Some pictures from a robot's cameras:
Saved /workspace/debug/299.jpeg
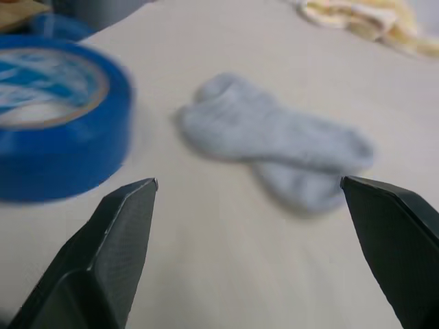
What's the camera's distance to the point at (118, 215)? Approximately 6.7cm.
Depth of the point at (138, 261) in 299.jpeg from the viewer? Approximately 8.0cm.
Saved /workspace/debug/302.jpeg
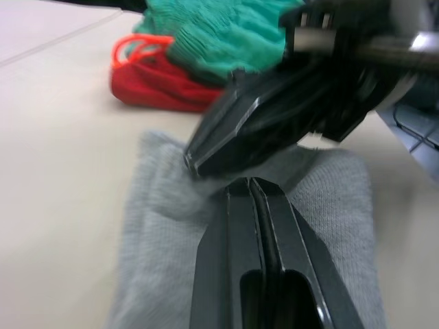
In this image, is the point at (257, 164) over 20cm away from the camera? No.
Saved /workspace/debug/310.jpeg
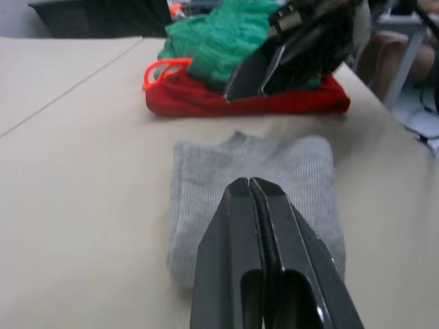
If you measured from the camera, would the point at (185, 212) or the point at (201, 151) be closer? The point at (185, 212).
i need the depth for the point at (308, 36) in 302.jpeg Approximately 10.6cm.
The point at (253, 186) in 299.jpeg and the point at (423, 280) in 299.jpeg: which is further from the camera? The point at (253, 186) in 299.jpeg.
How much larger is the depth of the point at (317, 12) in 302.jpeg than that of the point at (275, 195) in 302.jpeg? Approximately 2.4cm.
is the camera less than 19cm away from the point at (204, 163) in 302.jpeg Yes.
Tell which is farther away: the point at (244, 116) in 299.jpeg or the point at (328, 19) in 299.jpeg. The point at (328, 19) in 299.jpeg.
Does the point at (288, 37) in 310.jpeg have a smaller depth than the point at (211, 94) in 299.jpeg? Yes.
